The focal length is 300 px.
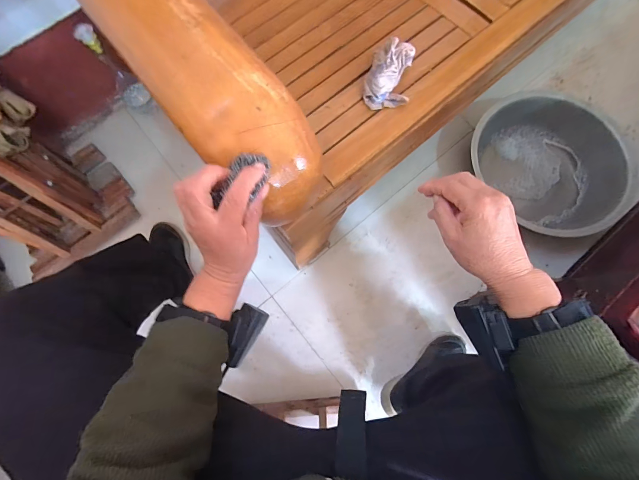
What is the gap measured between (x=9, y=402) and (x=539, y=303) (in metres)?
0.556

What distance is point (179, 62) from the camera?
307mm

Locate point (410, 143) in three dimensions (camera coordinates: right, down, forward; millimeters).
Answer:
(202, -213, 658)

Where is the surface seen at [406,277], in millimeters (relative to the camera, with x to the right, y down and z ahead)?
(249, 107, 851)

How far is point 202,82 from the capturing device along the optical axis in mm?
300

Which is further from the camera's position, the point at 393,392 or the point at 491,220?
the point at 393,392

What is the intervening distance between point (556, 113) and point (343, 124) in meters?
0.728

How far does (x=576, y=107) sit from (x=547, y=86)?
0.663 ft

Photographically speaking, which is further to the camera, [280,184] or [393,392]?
[393,392]

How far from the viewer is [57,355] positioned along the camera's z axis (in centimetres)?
35.7

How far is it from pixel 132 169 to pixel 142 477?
3.647ft

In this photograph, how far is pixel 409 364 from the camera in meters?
0.803

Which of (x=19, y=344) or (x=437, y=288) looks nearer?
(x=19, y=344)

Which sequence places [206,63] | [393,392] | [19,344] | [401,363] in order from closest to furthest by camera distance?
[206,63] < [19,344] < [393,392] < [401,363]

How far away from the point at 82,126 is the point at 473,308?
49.16 inches

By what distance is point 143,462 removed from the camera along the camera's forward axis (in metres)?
0.243

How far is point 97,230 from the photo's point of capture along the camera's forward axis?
86.8cm

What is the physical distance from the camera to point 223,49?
0.314 m

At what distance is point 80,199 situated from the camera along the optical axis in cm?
84.4

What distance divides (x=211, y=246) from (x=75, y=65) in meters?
1.004

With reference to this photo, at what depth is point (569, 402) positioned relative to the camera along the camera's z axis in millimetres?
251

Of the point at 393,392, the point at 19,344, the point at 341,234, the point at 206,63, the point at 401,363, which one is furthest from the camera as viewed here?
the point at 341,234

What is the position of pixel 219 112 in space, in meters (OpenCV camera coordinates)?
(-0.100, -0.127, 0.297)
